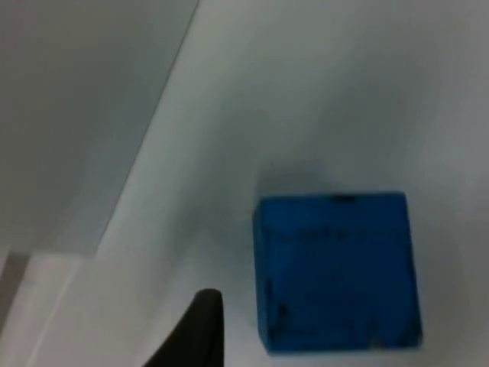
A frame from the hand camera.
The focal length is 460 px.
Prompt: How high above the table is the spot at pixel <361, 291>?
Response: ~4.9 cm

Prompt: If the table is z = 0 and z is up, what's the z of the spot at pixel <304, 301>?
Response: ~4.9 cm

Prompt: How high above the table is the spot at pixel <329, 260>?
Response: ~4.9 cm

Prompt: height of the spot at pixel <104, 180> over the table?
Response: ~2.4 cm

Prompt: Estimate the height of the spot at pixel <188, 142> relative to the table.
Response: ~0.0 cm

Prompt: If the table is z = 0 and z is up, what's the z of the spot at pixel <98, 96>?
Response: ~5.9 cm

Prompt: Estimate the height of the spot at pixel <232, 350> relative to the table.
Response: ~0.0 cm

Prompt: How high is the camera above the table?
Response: ~19.5 cm

